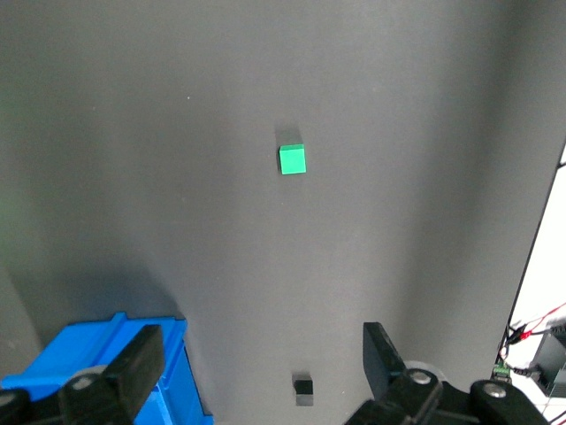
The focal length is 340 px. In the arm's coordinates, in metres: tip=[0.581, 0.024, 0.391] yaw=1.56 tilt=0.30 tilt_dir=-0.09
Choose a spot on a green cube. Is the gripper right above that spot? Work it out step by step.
Green cube: pixel (292, 154)
Where the gripper would land: (283, 165)
Gap right in the picture ≈ 0.012 m
Gap up in the picture ≈ 0.015 m
Picture right, in the arm's axes = (cos(yaw), sin(yaw)) = (cos(1.56), sin(1.56)) = (0.011, 1.000)
Picture up, in the arm's axes = (-sin(yaw), cos(yaw)) = (-1.000, 0.011)
Move = gap right × picture right + gap up × picture up = 0.012 × (0.011, 1.000) + 0.015 × (-1.000, 0.011) = (-0.015, 0.012) m
Target = tip + move = (0.581, 0.024) + (-0.015, 0.012) = (0.566, 0.036) m
Length of the move = √((-0.015)² + 0.012²) = 0.019 m
Lined up (within 0.02 m)? 0.019 < 0.02, so yes
